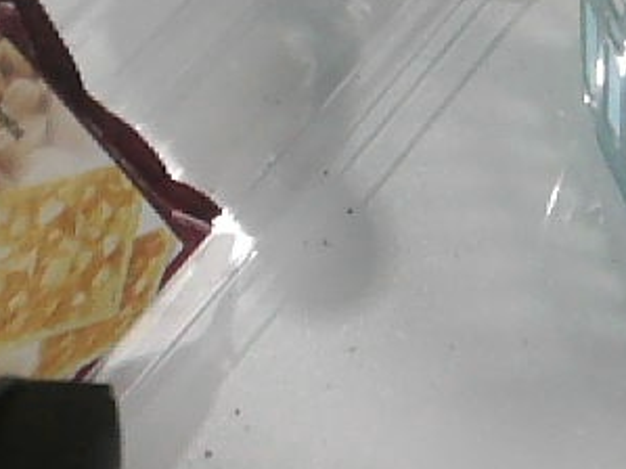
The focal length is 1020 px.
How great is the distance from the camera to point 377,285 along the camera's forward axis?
1.252ft

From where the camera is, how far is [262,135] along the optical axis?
41.9cm

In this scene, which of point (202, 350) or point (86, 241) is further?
point (202, 350)

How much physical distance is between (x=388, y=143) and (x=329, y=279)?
62 mm

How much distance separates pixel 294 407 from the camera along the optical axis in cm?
36.6

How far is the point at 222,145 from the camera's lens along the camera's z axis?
41.9 cm

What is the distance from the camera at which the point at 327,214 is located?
0.398 m

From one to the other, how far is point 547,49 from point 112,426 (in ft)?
1.123

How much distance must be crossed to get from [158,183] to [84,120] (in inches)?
1.60

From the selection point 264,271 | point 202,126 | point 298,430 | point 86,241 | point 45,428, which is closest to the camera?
point 45,428

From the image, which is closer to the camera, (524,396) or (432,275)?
(524,396)

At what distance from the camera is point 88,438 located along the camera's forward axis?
10.4 cm

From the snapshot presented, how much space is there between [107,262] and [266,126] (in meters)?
0.101

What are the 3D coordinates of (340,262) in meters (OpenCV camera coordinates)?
(0.010, 0.011, 0.388)

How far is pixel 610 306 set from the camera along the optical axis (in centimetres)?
36.3

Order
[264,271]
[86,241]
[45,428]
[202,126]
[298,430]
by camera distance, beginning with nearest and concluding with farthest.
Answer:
[45,428] < [86,241] < [298,430] < [264,271] < [202,126]

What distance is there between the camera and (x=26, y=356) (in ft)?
1.110

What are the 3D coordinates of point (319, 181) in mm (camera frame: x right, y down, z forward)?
(3, -21, 405)

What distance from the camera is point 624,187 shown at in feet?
1.225

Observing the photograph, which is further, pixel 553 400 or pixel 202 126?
pixel 202 126

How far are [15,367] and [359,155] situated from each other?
0.151 meters

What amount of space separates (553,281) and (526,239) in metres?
0.020

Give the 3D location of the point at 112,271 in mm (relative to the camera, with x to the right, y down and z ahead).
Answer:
(-67, 12, 351)
